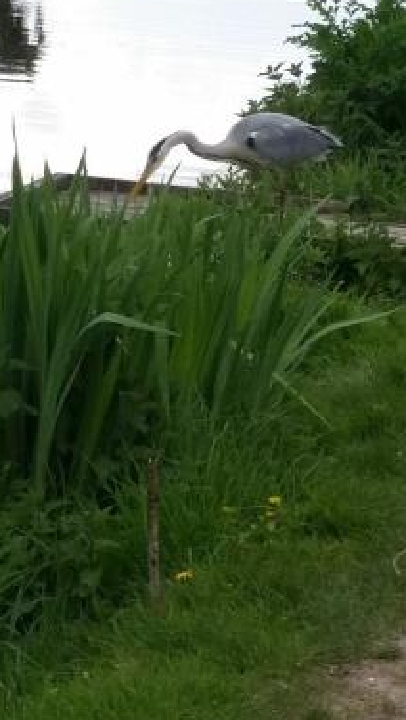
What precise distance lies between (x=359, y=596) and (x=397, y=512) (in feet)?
2.13

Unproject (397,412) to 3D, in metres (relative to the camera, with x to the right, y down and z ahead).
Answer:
(0.65, 0.18, 6.75)

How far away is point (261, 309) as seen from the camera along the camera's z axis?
6558 mm

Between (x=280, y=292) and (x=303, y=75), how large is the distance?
6982 mm

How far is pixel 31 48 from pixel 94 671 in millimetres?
16716

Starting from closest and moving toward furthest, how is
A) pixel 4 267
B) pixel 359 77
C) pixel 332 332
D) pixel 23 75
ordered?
1. pixel 4 267
2. pixel 332 332
3. pixel 359 77
4. pixel 23 75

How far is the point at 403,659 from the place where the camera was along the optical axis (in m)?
4.87

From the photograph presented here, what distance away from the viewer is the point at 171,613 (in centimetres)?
512

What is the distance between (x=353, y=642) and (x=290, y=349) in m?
1.89

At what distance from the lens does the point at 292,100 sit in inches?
480

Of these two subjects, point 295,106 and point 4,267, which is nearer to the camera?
point 4,267

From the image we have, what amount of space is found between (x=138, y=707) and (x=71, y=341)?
1.49 m

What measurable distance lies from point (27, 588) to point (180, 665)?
948 millimetres

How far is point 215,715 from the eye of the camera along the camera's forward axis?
4481 millimetres

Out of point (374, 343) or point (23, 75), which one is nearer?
point (374, 343)

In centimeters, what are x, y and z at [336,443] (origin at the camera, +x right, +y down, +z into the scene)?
(43, 27, 653)

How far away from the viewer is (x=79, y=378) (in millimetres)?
6020

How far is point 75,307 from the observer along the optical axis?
573 cm

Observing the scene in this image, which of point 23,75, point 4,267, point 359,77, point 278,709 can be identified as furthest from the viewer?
point 23,75

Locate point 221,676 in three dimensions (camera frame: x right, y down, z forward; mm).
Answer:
(42, 735, 4710)

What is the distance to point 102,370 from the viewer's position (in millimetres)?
6014

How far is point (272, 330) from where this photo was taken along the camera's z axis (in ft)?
21.9

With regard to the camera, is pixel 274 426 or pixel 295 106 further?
pixel 295 106
